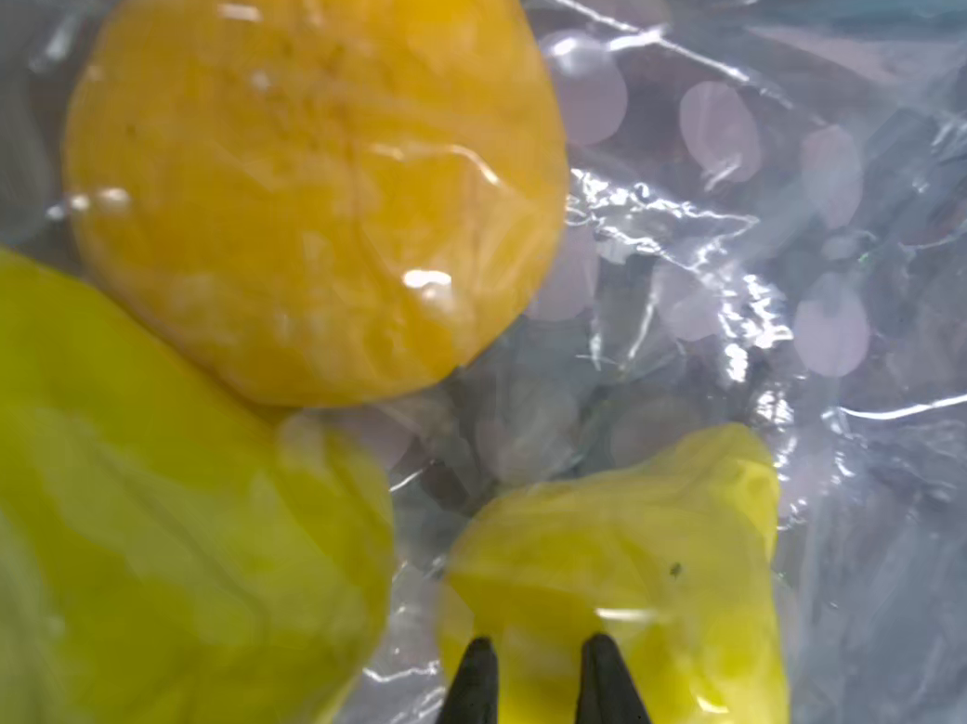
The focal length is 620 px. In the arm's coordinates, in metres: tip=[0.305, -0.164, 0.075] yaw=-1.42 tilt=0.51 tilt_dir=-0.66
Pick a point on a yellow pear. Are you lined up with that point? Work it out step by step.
Yellow pear: pixel (661, 573)
Spot straight below the gripper: (530, 644)
Gap right in the picture ≈ 0.023 m
Gap up in the picture ≈ 0.007 m
Picture right, in the arm's axes = (cos(yaw), sin(yaw)) = (cos(-1.42), sin(-1.42)) = (0.150, -0.989)
Picture up, in the arm's axes = (-sin(yaw), cos(yaw)) = (0.989, 0.150)
Move = gap right * picture right + gap up * picture up = 0.023 * (0.150, -0.989) + 0.007 * (0.989, 0.150) = (0.010, -0.022) m
Goal = tip + move = (0.305, -0.164) + (0.010, -0.022) = (0.315, -0.186) m
Distance to move = sqrt(0.010^2 + (-0.022)^2) = 0.024 m
Lined up (within 0.02 m)? 0.024 >= 0.02, so no
